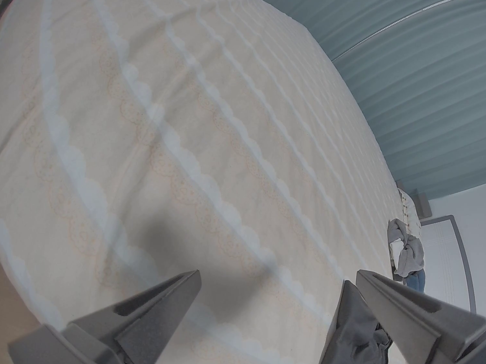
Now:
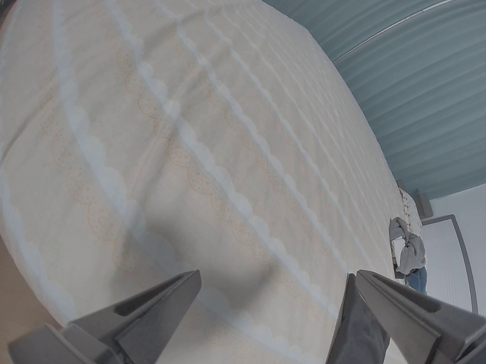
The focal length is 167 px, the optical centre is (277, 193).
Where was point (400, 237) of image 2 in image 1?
[398, 240]
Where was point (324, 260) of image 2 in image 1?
[319, 268]
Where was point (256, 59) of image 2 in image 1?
[249, 58]
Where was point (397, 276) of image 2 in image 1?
[395, 279]
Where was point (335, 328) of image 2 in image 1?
[329, 336]
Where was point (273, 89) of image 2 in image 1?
[267, 89]
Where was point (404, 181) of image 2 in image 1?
[403, 181]
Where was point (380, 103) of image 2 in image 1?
[379, 102]
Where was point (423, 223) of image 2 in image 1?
[422, 223]
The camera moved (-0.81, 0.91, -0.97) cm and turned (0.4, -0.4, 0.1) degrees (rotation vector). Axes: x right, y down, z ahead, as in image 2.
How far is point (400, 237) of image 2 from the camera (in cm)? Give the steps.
Match in image 1: (398, 240)
Lens distortion: too large to triangulate
Depth by eye ≈ 54.4 cm
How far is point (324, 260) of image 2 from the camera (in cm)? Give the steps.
Match in image 1: (319, 268)
Lens distortion: too large to triangulate
Depth by eye ≈ 21.8 cm
